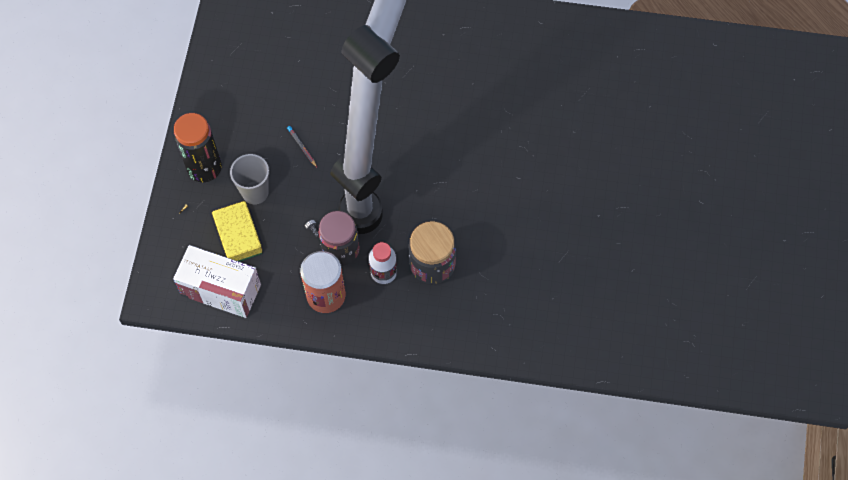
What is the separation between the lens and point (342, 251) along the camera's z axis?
2.39m

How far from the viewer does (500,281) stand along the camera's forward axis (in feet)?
8.01

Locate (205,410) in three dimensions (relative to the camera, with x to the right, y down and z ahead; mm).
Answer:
(-500, 390, 3272)

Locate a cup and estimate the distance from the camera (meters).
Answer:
(251, 178), 2.508 meters

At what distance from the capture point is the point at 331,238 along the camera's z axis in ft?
7.77

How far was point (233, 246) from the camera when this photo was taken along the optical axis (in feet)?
8.00

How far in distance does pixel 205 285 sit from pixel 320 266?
0.20m

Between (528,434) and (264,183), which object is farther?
(528,434)

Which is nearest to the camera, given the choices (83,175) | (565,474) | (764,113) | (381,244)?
(381,244)

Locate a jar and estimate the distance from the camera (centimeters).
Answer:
(197, 147), 239.8 centimeters

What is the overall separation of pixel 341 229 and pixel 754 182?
2.407ft

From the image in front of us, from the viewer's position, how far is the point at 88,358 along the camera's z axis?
332.5 centimetres

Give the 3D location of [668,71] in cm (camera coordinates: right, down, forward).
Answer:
(44.4, -30.6, 259.9)

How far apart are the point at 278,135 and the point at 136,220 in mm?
1015

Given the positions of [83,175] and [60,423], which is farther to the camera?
[83,175]

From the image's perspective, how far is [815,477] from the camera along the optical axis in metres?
3.18

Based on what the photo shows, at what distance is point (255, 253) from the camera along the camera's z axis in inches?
96.59

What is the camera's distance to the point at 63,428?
10.693ft

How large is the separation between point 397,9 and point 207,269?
1.884 feet
